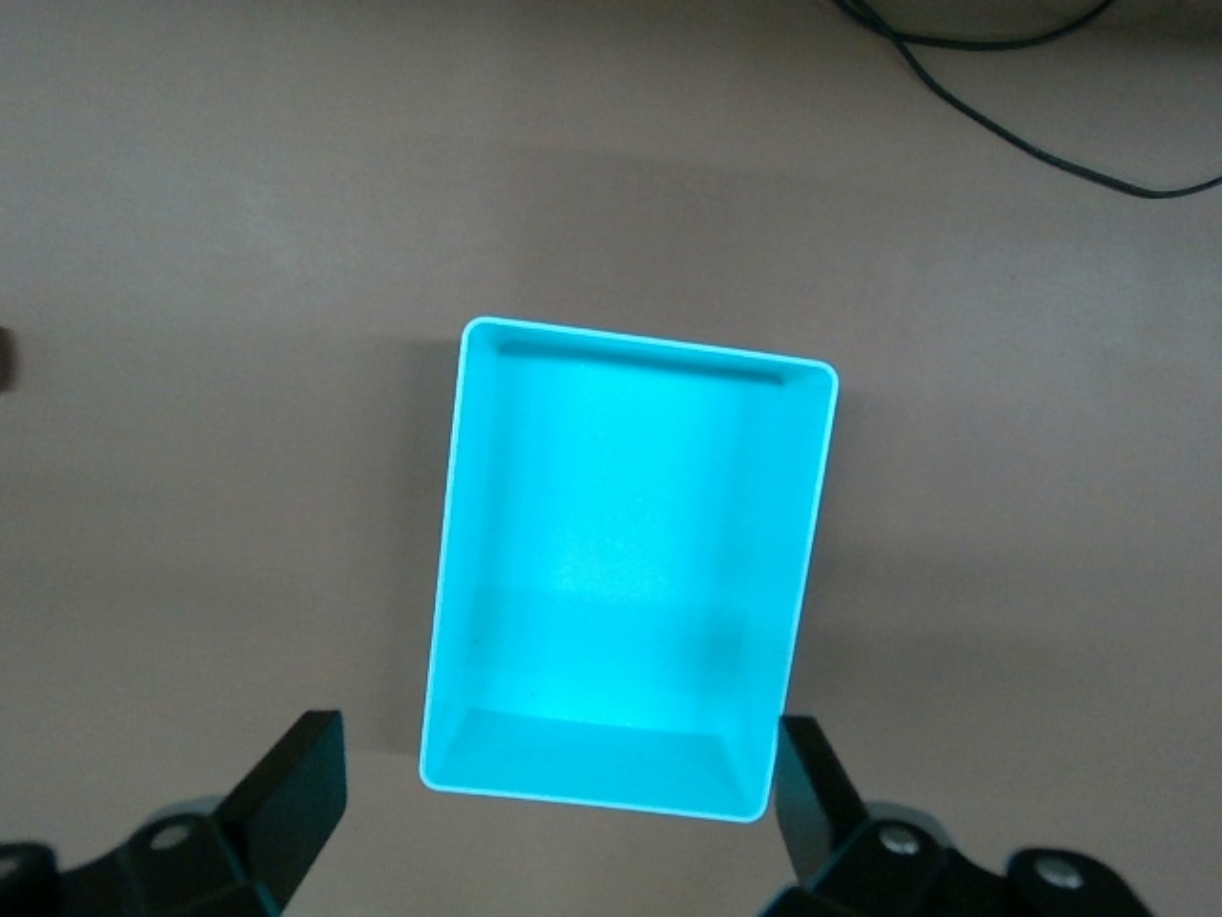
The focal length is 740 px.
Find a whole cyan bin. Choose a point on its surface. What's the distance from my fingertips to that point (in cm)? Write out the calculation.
Where the fingertips would meet: at (567, 730), depth ≈ 16.4 cm
Whole cyan bin: at (638, 476), depth ≈ 57.2 cm
Ahead = object depth − fingertip depth = 57.2 − 16.4 = 40.8 cm
Right of the fingertips ≈ 2.9 cm
Down from the fingertips ≈ -4.8 cm
Straight-line distance = √(ahead² + right² + down²) = √(40.8² + 2.9² + (-4.8)²) = 41.2 cm
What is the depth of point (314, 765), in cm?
13.6
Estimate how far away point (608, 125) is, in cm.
54.1
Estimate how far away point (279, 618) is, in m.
0.580
